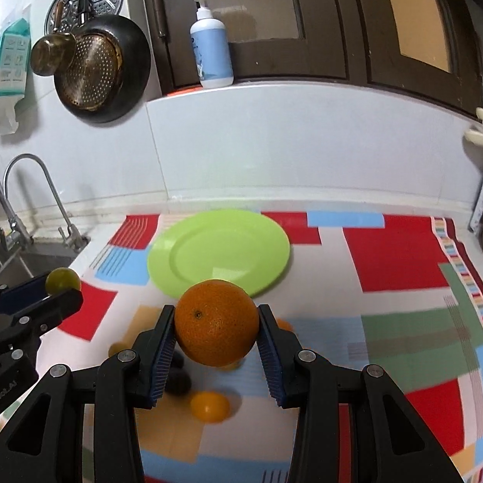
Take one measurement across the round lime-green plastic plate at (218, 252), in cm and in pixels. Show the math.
True size ≈ 22.4 cm
Edges: (147, 255), (290, 251)
Apparent size = sqrt((290 - 147)^2 + (255 - 251)^2) = 143 px
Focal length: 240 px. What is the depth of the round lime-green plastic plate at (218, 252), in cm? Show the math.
Distance from the camera = focal length * true size / apparent size = 240 * 22.4 / 143 = 37.6 cm
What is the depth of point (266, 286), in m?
0.315
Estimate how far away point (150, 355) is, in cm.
7.8
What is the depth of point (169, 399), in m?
0.207
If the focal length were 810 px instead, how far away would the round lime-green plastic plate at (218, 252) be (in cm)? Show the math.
Distance from the camera = focal length * true size / apparent size = 810 * 22.4 / 143 = 126.9 cm
